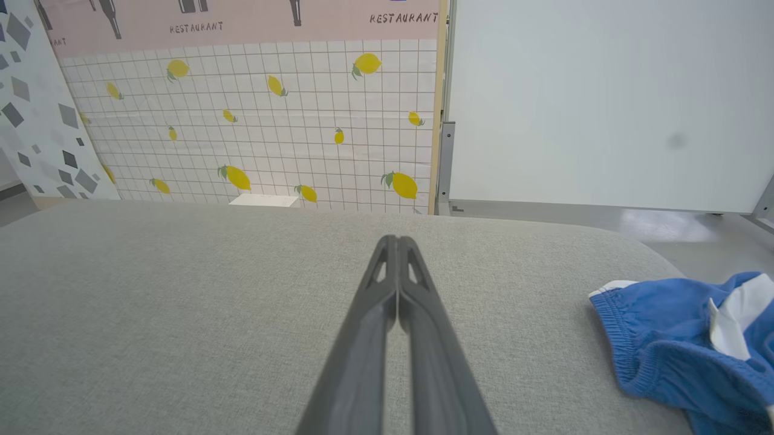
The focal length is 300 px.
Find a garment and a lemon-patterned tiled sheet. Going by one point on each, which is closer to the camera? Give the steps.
Garment: pixel (692, 346), depth ≈ 18.5 cm
Lemon-patterned tiled sheet: pixel (283, 118), depth ≈ 92.3 cm
Compare the depths: 18.5 < 92.3
Answer: garment
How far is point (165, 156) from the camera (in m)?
1.06
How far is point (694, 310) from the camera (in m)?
0.23
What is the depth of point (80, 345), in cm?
25.4
